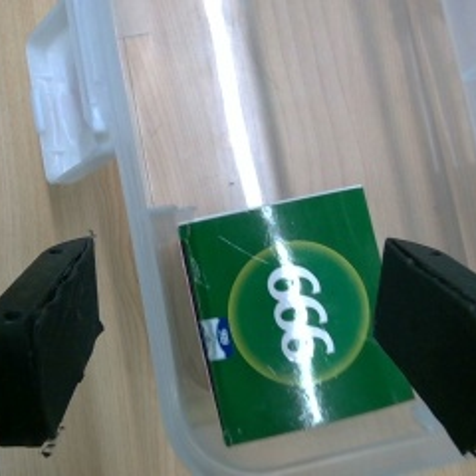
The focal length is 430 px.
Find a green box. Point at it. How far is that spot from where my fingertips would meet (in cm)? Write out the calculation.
Where the fingertips would meet: at (233, 262), depth ≈ 11.2 cm
Green box: at (282, 264), depth ≈ 16.5 cm
Ahead = object depth - fingertip depth = 16.5 - 11.2 = 5.3 cm
Right of the fingertips ≈ 2.3 cm
Down from the fingertips ≈ 0.4 cm
Straight-line distance = √(ahead² + right² + down²) = √(5.3² + 2.3² + 0.4²) = 5.8 cm
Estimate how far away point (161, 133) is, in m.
0.247
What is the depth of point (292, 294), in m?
0.164
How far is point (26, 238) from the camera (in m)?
0.236
